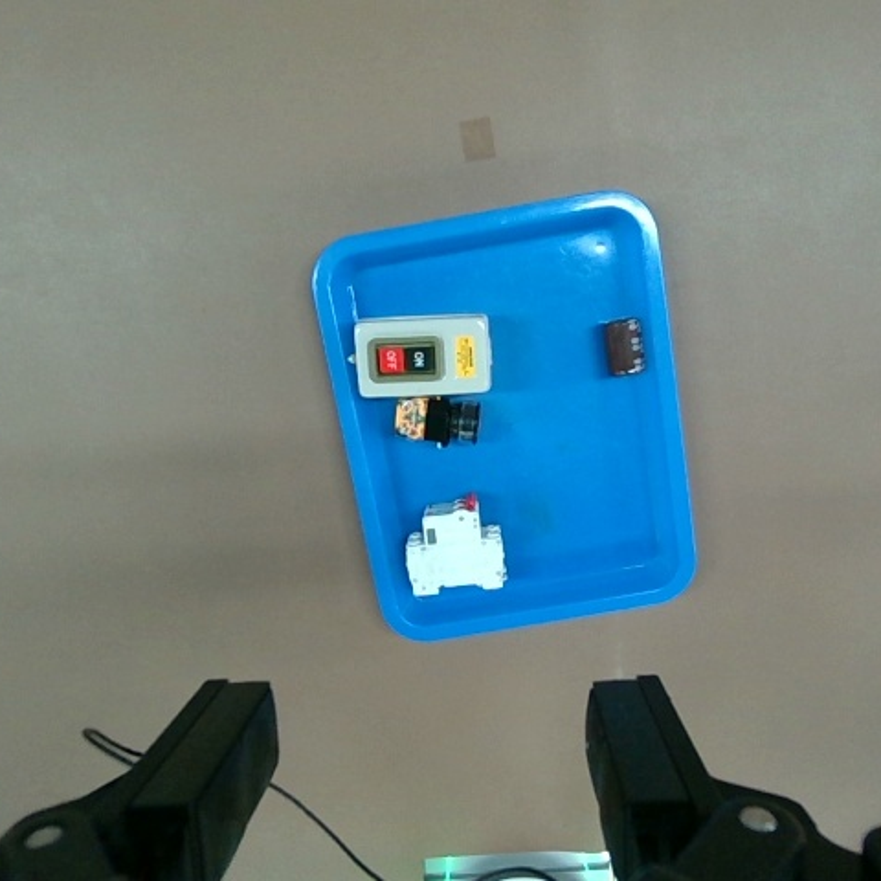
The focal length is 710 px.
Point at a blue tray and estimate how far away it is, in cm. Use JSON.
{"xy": [575, 467], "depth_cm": 59.9}
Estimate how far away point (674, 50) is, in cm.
53.2
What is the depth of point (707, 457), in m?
0.598
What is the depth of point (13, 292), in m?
0.567
